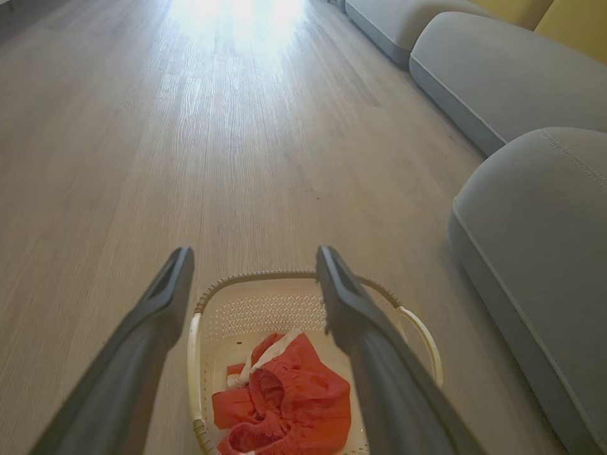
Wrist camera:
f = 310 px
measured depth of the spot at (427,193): 97.3 centimeters.
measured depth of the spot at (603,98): 88.7 centimeters.
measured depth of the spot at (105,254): 55.3 centimeters.
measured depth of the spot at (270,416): 38.6 centimeters.
